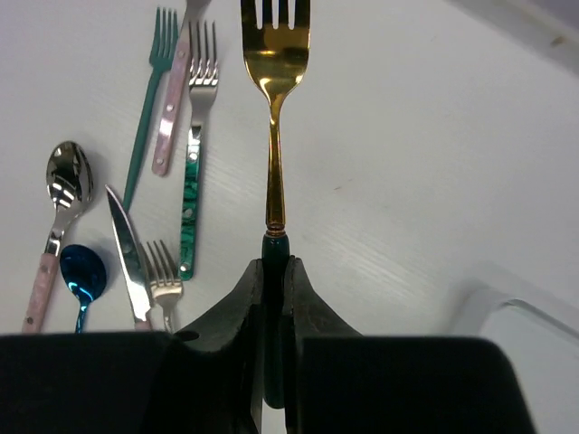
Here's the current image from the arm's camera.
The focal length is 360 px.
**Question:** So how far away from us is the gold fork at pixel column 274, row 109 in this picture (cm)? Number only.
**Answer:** 12.7

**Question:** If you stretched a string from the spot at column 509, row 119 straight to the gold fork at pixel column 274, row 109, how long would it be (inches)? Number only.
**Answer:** 9.9

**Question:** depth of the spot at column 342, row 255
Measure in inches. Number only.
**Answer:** 11.6

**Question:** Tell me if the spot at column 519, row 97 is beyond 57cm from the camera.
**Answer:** nope

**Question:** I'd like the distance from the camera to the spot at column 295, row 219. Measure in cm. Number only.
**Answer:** 29.3

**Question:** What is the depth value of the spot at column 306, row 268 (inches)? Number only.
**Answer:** 11.6

